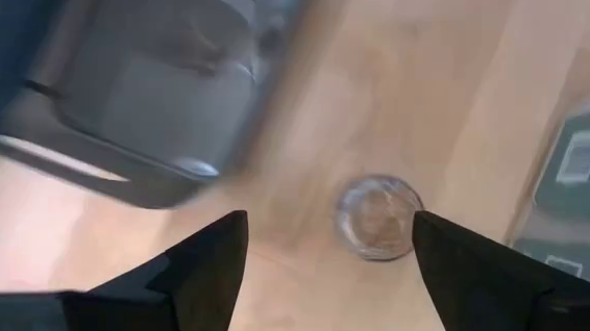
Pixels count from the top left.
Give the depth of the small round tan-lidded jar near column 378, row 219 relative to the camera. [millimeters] Approximately 199 mm.
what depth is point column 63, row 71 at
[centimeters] Roughly 20.3 cm from the viewpoint.
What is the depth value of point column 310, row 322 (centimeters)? About 19.5 cm from the camera.
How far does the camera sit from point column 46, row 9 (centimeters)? Roughly 18.7 cm.
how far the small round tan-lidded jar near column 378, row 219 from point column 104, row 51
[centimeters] 19.3 cm
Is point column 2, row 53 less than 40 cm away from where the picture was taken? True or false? True
